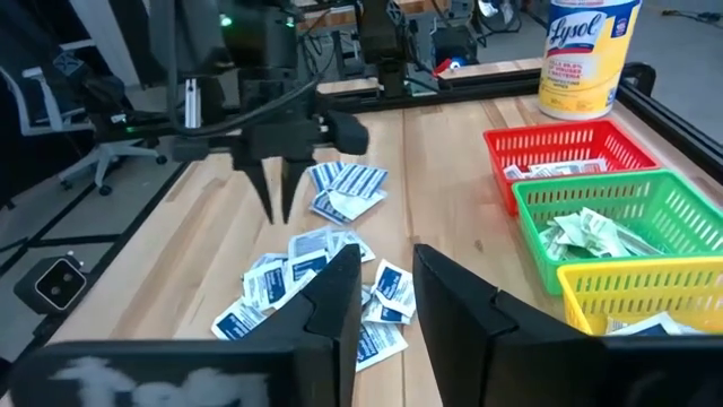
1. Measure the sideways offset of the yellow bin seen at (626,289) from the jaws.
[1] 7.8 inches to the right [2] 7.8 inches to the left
[1]
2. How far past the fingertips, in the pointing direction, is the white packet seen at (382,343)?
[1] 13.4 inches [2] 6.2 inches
[2]
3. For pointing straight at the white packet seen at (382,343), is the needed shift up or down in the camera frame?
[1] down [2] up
[1]
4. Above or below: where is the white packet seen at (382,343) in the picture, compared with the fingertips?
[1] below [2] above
[1]
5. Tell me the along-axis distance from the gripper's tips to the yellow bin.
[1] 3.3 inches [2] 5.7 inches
[2]
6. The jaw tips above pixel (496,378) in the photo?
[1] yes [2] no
[1]
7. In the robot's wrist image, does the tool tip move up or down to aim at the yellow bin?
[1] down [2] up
[1]
